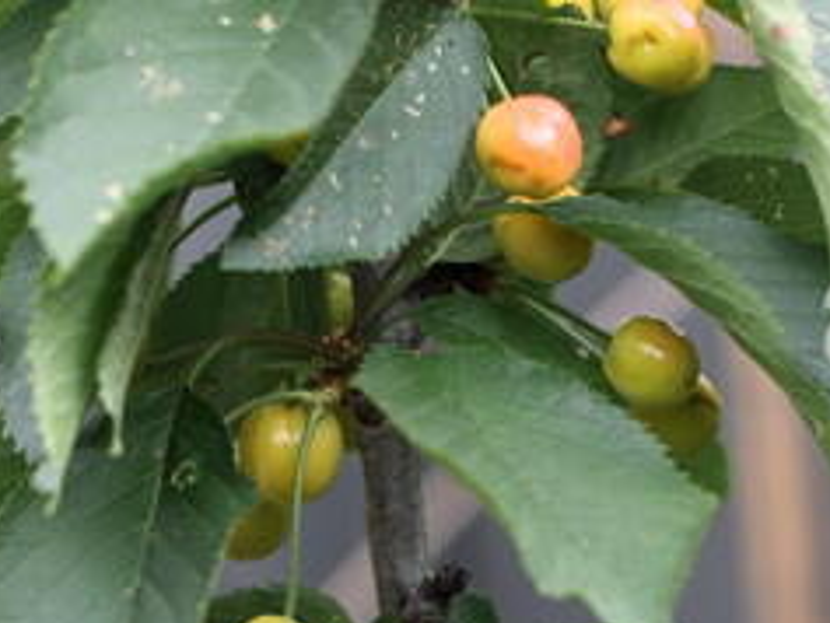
- the unripe cherry at (530,145) breadth: 1.9 centimetres
- the cherry stem at (299,512) length estimate: 3.8 centimetres
- d(the unripe cherry at (530,145), the cherry stem at (299,512)): 8.0 centimetres
